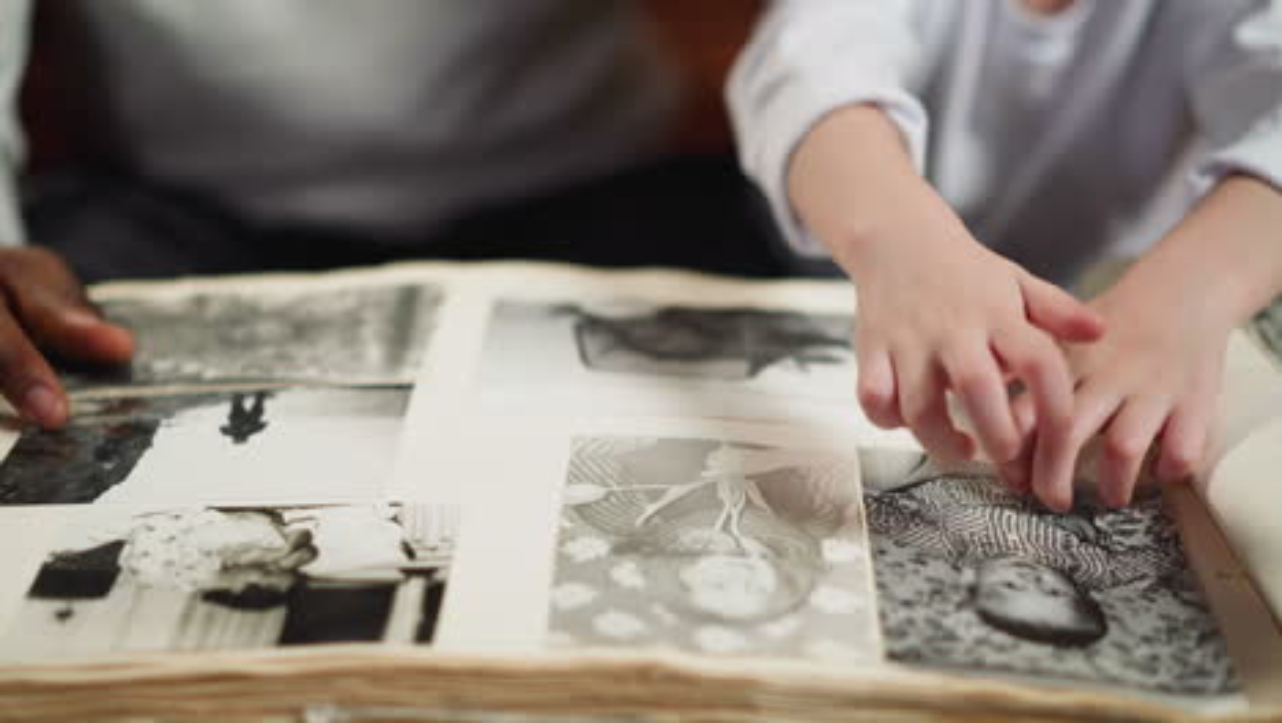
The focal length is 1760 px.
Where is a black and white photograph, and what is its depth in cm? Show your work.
Pixel: (1034, 581)
Opposite edges: (869, 527), (1225, 650)
Size in the image = sqrt((1225 - 869)**2 + (650 - 527)**2) = 377 px
Actual size ~ 11.5 cm
Depth = focal length * actual size / size in the image = 1760 * 11.5 / 377 = 53.7 cm
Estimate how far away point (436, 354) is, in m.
0.647
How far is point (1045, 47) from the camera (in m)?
0.749
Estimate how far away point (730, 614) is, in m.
0.523
